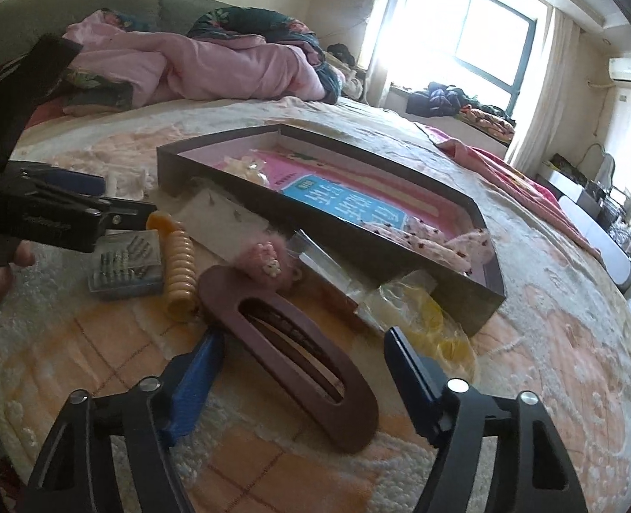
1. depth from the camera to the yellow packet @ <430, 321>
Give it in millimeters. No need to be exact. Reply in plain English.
The yellow packet @ <430, 321> is at a depth of 129 mm.
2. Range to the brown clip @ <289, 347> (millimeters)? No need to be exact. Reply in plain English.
The distance between the camera and the brown clip @ <289, 347> comes out to 108 mm.
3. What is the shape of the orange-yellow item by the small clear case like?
It is ridged and coiled, like a spiral phone cord.
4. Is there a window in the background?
Yes, at the upper right.
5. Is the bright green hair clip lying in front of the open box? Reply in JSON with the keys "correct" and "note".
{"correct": false, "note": "The hair clip in front of the box is brown, not bright green."}
